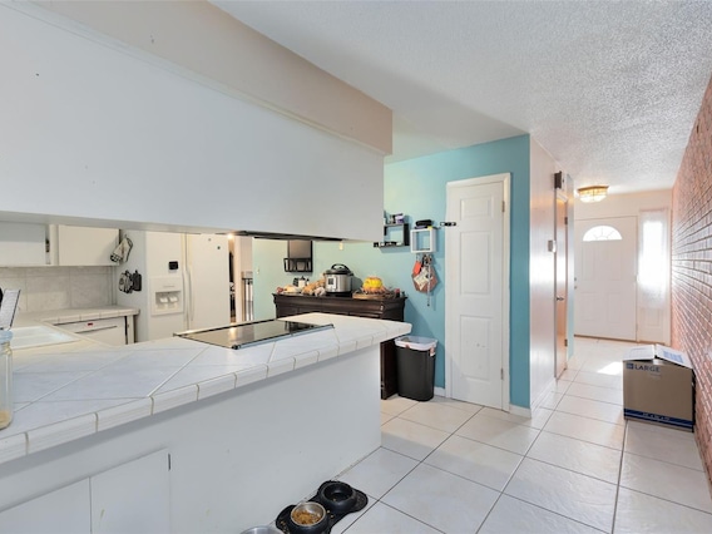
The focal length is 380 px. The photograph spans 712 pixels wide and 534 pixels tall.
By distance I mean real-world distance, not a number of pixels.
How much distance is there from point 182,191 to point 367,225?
1351mm

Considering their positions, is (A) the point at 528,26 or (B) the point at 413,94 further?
(B) the point at 413,94

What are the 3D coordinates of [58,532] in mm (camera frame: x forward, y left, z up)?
(1130, 915, -814)

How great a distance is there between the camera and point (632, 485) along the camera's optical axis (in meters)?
2.32

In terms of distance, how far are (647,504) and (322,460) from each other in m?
1.78

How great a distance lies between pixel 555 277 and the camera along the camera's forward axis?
13.9 ft

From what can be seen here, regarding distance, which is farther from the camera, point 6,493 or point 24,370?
point 24,370

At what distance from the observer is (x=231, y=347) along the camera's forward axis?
5.88ft

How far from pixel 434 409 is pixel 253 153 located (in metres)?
2.69

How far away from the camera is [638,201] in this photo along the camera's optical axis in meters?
6.13

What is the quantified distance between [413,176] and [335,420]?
261 centimetres

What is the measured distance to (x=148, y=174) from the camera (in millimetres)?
1478

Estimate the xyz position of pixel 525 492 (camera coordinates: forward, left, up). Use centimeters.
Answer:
(222, -96, -128)

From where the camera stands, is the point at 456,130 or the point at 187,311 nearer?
the point at 456,130

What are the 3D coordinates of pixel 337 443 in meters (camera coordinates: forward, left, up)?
(2.31, 0.11, -1.07)

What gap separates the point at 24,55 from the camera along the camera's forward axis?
1.15 meters

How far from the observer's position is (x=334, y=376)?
7.47ft

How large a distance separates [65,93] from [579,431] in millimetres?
3752

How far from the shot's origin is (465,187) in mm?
3629

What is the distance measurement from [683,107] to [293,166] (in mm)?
2806

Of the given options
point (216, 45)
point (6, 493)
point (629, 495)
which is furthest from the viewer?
point (629, 495)

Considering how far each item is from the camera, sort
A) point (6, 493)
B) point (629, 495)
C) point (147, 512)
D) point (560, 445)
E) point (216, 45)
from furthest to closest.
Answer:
1. point (560, 445)
2. point (629, 495)
3. point (216, 45)
4. point (147, 512)
5. point (6, 493)

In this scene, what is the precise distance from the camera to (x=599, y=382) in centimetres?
428
